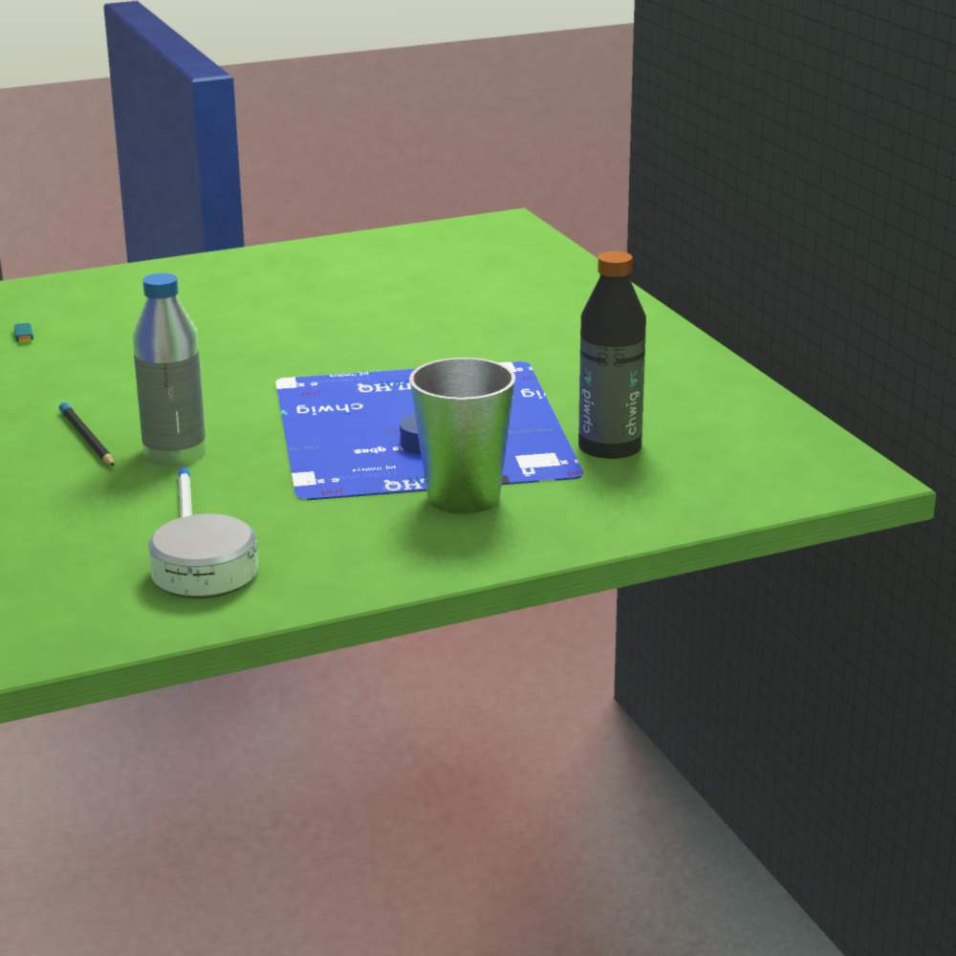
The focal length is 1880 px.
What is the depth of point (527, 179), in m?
5.054
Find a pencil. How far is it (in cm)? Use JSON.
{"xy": [184, 492], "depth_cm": 161.7}
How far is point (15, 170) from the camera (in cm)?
515.9
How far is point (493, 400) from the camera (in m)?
1.542
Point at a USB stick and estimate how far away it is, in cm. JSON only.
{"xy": [23, 333], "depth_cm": 195.8}
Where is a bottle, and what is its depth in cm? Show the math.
Pixel: (168, 377)
Edges: (159, 274), (175, 465)
Size in the image = √((175 − 159)² + (465 − 274)²) = 192 px
Physical size ≈ 17.3 cm
Distance from the camera = focal length × physical size ÷ size in the image = 1880 × 17.3 ÷ 192 = 169.4 cm
